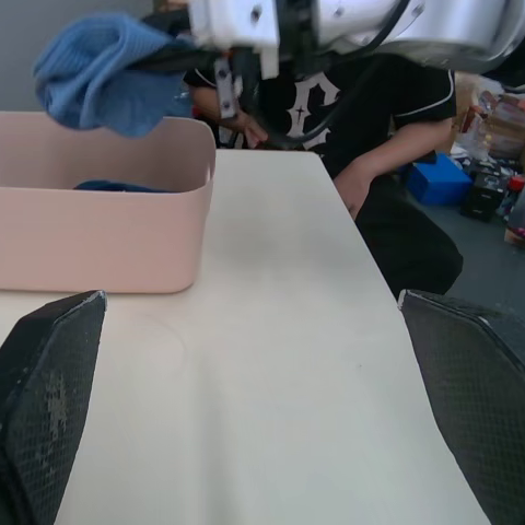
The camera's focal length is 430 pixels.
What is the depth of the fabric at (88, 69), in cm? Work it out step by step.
True size ~ 9.4 cm
Opposite edges: (36, 62), (180, 83)
Size in pixels = sqrt((180 - 36)**2 + (83 - 62)**2) = 146 px
Distance from the camera = focal length * true size / size in pixels = 430 * 9.4 / 146 = 27.7 cm
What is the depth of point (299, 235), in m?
0.43
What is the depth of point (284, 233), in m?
0.43
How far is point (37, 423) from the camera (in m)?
0.06
